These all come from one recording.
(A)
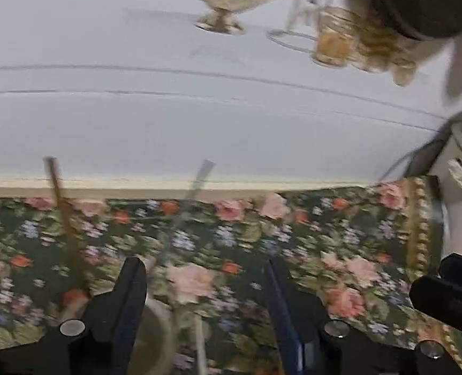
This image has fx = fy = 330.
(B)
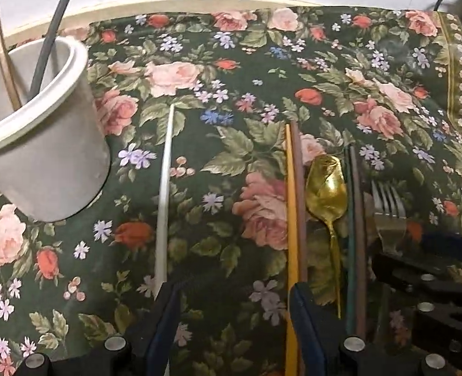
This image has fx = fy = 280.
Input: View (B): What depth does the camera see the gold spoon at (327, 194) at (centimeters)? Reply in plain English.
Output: Its depth is about 18.9 cm.
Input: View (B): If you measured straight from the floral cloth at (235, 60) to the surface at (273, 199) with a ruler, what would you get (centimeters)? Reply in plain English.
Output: Around 16.9 cm.
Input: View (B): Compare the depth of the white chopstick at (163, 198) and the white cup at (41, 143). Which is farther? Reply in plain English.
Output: The white chopstick is more distant.
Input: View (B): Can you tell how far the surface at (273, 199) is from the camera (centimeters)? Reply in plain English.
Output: Depth: 19.4 cm.
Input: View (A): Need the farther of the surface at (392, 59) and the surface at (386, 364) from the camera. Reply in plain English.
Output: That would be the surface at (392, 59).
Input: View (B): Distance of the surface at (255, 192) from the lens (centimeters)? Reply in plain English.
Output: Looks like 19.6 cm.
